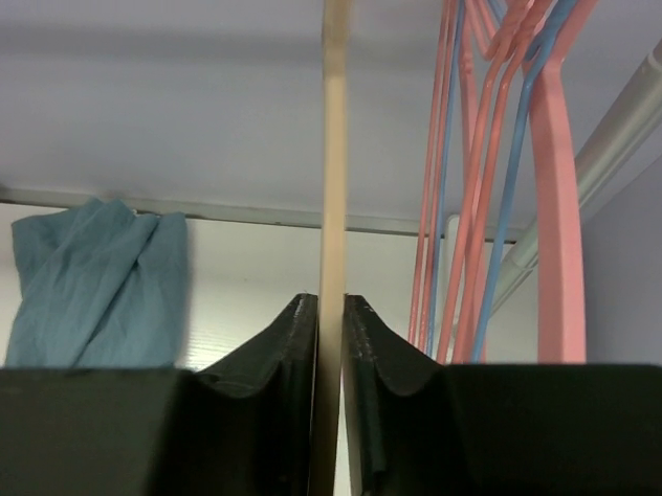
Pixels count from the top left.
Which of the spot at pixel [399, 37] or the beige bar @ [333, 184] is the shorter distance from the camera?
The beige bar @ [333, 184]

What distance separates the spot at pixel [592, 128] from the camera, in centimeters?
45.2 cm

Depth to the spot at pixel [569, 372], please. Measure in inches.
1.3 in

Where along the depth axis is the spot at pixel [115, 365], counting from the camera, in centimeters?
49.0 cm

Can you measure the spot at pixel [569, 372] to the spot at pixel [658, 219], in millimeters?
568 mm

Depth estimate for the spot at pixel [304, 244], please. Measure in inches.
24.0 in

